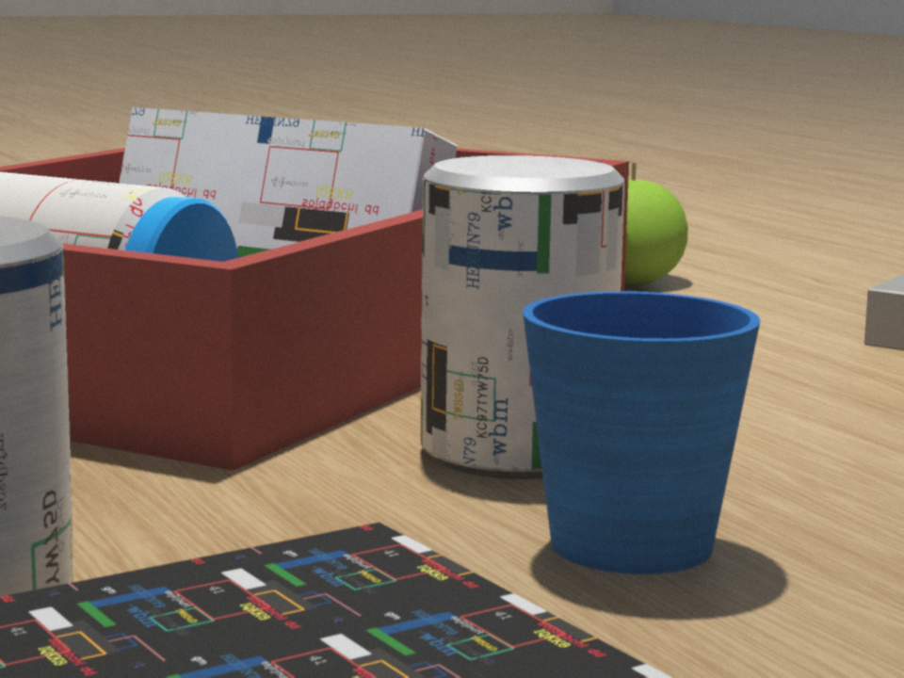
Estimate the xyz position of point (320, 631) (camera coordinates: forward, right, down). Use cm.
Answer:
(42.1, -3.2, 7.0)

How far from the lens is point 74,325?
663 mm

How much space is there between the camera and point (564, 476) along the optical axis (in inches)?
21.36

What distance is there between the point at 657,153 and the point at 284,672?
4.188 feet

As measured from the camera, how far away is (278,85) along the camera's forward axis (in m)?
2.320

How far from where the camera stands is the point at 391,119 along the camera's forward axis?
75.01 inches

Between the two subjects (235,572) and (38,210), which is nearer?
(235,572)

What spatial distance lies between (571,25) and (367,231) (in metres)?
3.473

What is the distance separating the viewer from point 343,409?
0.707m

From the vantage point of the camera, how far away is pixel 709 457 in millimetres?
536

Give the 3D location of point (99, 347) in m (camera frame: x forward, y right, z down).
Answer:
(0.659, -0.133, 0.003)

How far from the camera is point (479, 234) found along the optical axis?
2.021ft

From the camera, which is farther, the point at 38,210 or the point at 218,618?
the point at 38,210

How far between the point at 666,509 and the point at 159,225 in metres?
0.303

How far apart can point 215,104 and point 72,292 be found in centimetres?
140.3

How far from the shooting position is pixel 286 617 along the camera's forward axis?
0.430 m

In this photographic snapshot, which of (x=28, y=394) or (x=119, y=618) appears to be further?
(x=28, y=394)

